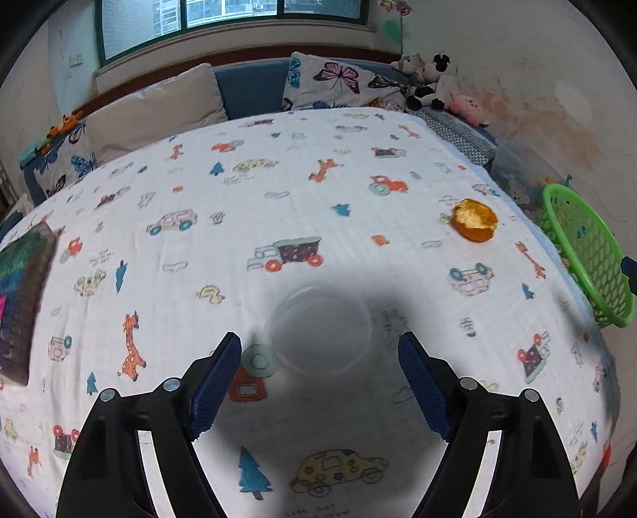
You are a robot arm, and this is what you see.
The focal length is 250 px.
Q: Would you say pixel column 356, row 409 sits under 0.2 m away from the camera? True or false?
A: True
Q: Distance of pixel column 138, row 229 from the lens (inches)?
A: 8 in from the camera.
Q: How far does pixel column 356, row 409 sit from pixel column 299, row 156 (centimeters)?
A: Estimated: 26 cm.
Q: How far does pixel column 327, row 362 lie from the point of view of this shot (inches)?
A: Depth: 5 in.
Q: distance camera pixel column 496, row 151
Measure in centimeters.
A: The camera is 62 cm from pixel column 496, row 151.
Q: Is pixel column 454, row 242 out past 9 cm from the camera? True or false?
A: True
